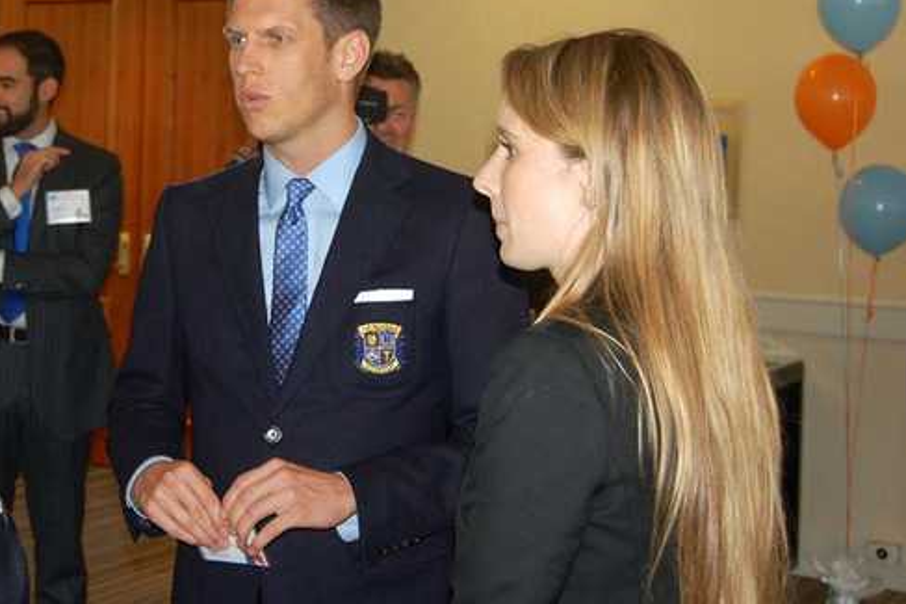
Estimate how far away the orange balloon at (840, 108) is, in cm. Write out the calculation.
Edge pixels: (834, 51), (834, 152)
Physical size ≈ 35.0 cm
Size in the image = 152 - 51 = 101 px
Focal length ≈ 1350 px
Distance = focal length · physical size / size in the image = 1350 · 35.0 / 101 = 467.8 cm
